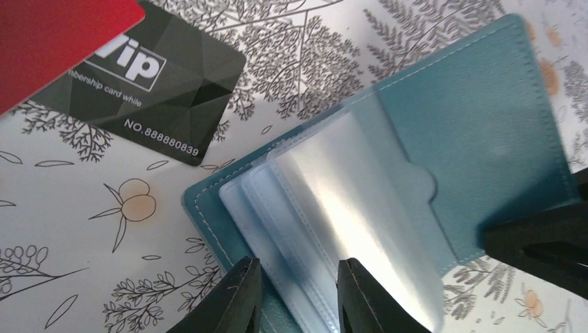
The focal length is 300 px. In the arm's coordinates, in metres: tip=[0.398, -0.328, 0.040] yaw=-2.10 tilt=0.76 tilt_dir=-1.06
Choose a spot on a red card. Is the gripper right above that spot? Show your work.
Red card: at (54, 30)
Going straight down, the gripper lands at: (290, 270)
Offset right in the image ≈ -0.080 m
Offset up in the image ≈ 0.082 m
Image right, in the arm's axes = (cos(yaw), sin(yaw)) = (cos(-2.10), sin(-2.10)) = (-0.505, -0.863)
Image up, in the arm's axes = (-sin(yaw), cos(yaw)) = (0.863, -0.505)
Move = offset right * image right + offset up * image up = -0.080 * (-0.505, -0.863) + 0.082 * (0.863, -0.505) = (0.111, 0.028) m
New position = tip + move = (0.398, -0.328) + (0.111, 0.028) = (0.509, -0.300) m
Distance to move = sqrt(0.111^2 + 0.028^2) = 0.114 m
Lined up (within 0.02 m)? 0.114 >= 0.02, so no
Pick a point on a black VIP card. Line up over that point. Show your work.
Black VIP card: at (148, 90)
Going straight down, the gripper lands at: (290, 270)
Offset right in the image ≈ -0.050 m
Offset up in the image ≈ 0.066 m
Image right, in the arm's axes = (cos(yaw), sin(yaw)) = (cos(-2.10), sin(-2.10)) = (-0.505, -0.863)
Image up, in the arm's axes = (-sin(yaw), cos(yaw)) = (0.863, -0.505)
Move = offset right * image right + offset up * image up = -0.050 * (-0.505, -0.863) + 0.066 * (0.863, -0.505) = (0.082, 0.010) m
New position = tip + move = (0.398, -0.328) + (0.082, 0.010) = (0.480, -0.318) m
Distance to move = sqrt(0.082^2 + 0.010^2) = 0.083 m
Lined up before the move (within 0.02 m)? 0.083 >= 0.02, so no
